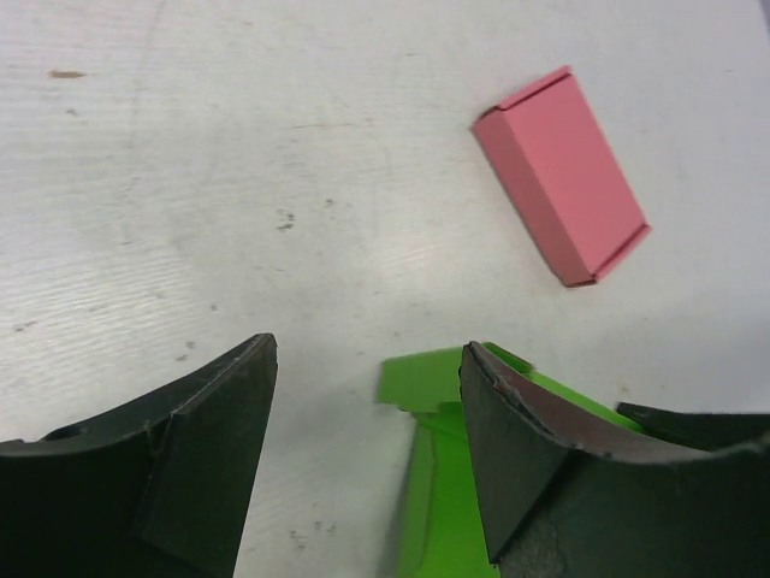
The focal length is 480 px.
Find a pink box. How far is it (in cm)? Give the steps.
Location: (564, 175)
Opposite edges: (516, 93), (612, 264)
Size in pixels = √((612 - 516)² + (264 - 93)²) = 196 px
Actual size ≈ 12.7 cm
Depth = focal length × actual size / size in pixels = 480 × 12.7 / 196 = 31.1 cm
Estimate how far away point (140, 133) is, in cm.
21.3
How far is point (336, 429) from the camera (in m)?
0.234
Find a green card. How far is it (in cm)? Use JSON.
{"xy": [451, 483], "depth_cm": 23.6}
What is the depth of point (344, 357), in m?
0.242
